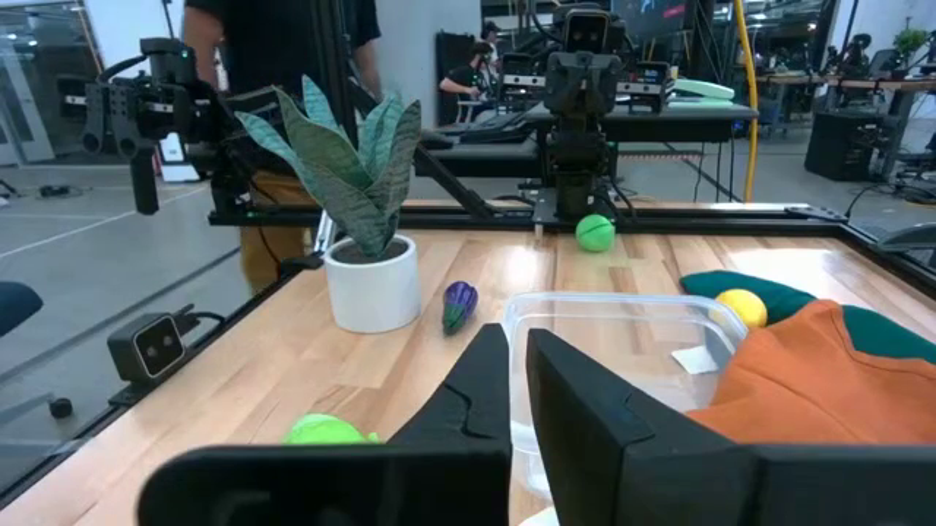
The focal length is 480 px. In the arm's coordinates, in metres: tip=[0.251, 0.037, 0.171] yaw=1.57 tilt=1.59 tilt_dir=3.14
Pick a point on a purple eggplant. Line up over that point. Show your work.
Purple eggplant: pixel (459, 292)
Spot straight below the gripper: below the image
Gap right in the image ≈ -0.017 m
Gap up in the image ≈ 0.349 m
Image right, in the arm's axes = (cos(yaw), sin(yaw)) = (cos(1.57), sin(1.57)) = (0.001, 1.000)
Image up, in the arm's axes = (-sin(yaw), cos(yaw)) = (-1.000, 0.001)
Move = gap right · image right + gap up · image up = -0.017 · (0.001, 1.000) + 0.349 · (-1.000, 0.001) = (-0.349, -0.017) m
Goal = tip + move = (0.251, 0.037) + (-0.349, -0.017) = (-0.098, 0.020) m
Length of the move = √((-0.349)² + (-0.017)²) = 0.349 m
Lined up before the move (within 0.02 m)? 0.349 ≥ 0.02, so no
